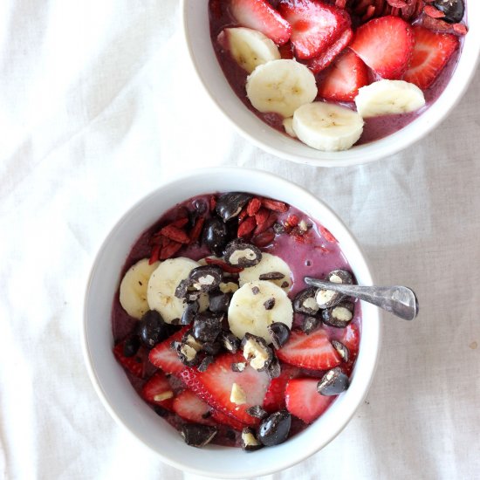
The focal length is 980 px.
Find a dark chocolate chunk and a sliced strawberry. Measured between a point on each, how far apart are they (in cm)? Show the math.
Dark chocolate chunk: pixel (215, 235), depth ≈ 47.7 cm
Sliced strawberry: pixel (223, 384), depth ≈ 48.1 cm
Gap across the image ≈ 7.3 cm
Depth gap = 48.1 - 47.7 = 0.4 cm
Straight-line distance = sqrt(gap across the image^2 + depth gap^2) = sqrt(7.3^2 + 0.4^2) = 7.3 cm
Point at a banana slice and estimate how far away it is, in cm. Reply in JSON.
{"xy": [281, 86], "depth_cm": 48.4}
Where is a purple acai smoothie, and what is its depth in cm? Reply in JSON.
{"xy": [236, 319], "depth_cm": 48.2}
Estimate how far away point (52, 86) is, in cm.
53.4
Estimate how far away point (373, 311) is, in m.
0.453
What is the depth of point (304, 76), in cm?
48.3
